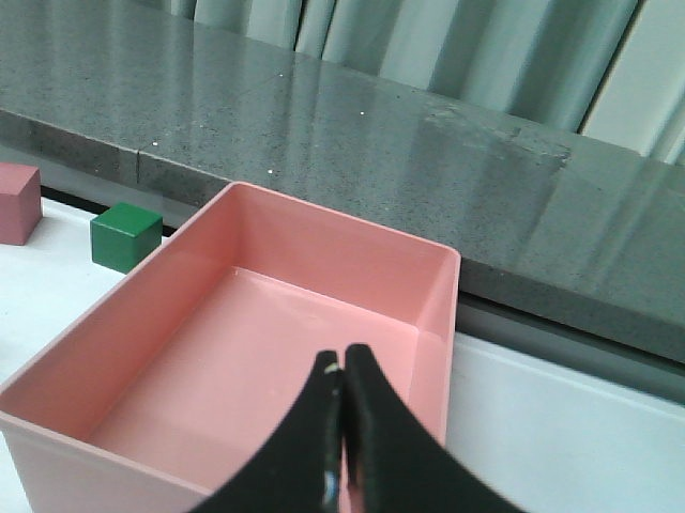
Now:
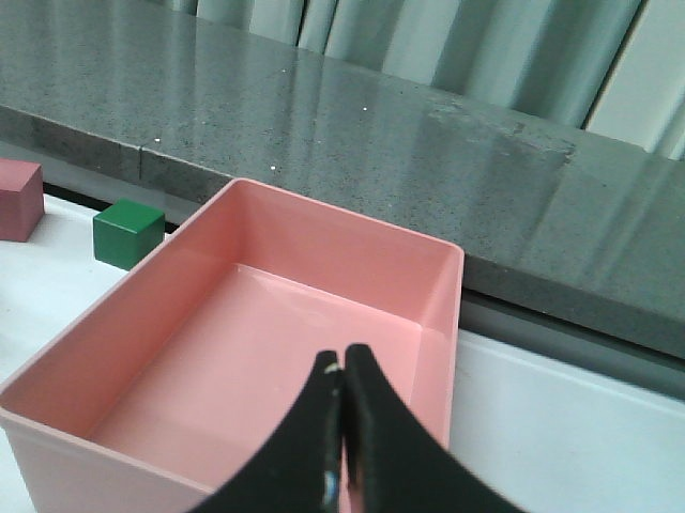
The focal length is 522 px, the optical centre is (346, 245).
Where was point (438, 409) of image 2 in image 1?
[434, 411]
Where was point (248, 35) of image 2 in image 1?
[246, 40]
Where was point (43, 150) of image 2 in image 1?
[41, 153]
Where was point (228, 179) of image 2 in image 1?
[226, 182]
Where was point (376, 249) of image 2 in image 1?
[373, 252]
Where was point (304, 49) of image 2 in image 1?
[301, 54]
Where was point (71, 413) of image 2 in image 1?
[68, 415]
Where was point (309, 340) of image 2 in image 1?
[306, 342]
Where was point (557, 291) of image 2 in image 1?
[552, 294]
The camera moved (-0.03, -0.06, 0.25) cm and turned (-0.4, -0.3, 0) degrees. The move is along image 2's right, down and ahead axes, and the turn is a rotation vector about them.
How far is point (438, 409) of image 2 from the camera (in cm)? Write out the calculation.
Same point in image 1: (434, 411)
Lens distortion: small
Without the rotation = (434, 411) rotated by (0.4, 0.3, 0) degrees = (437, 407)
Shift in y = 407 - 409 = -2 px, too small to triangulate
Depth ≈ 35.8 cm
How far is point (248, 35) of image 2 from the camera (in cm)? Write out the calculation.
Same point in image 1: (246, 40)
Lens distortion: small
Without the rotation = (246, 40) rotated by (0.4, 0.3, 0) degrees = (249, 36)
Shift in x = 249 - 248 = 1 px, too small to triangulate
Depth ≈ 102.2 cm
